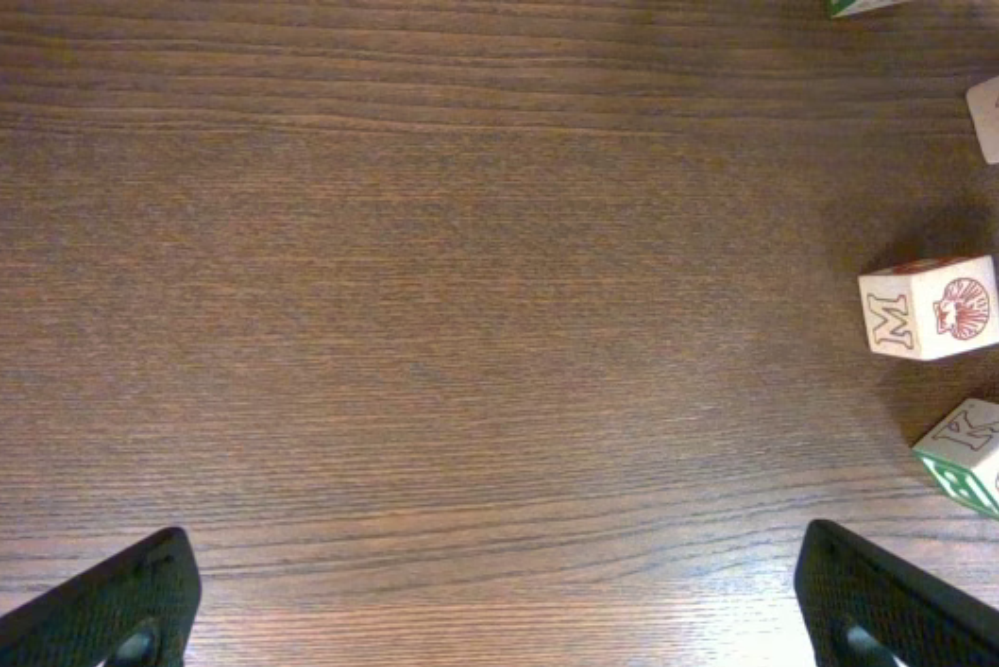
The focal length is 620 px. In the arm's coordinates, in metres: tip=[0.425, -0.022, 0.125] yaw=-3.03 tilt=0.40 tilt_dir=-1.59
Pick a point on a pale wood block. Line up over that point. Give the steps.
Pale wood block: at (998, 461)
Where the gripper would land: (479, 412)
Error right in the picture ≈ 0.180 m
Error up in the picture ≈ -0.012 m
Picture right, in the arm's axes = (cos(yaw), sin(yaw)) = (cos(-3.03), sin(-3.03)) = (-0.994, -0.111)
Picture up, in the arm's axes = (-sin(yaw), cos(yaw)) = (0.111, -0.994)
Move = error right × picture right + error up × picture up = 0.180 × (-0.994, -0.111) + (-0.012) × (0.111, -0.994) = (-0.180, -0.008) m
New position = tip + move = (0.425, -0.022) + (-0.180, -0.008) = (0.245, -0.030) m
Distance to move = √((-0.180)² + (-0.008)²) = 0.180 m
Lined up before the move (within 0.02 m)? 0.180 ≥ 0.02, so no
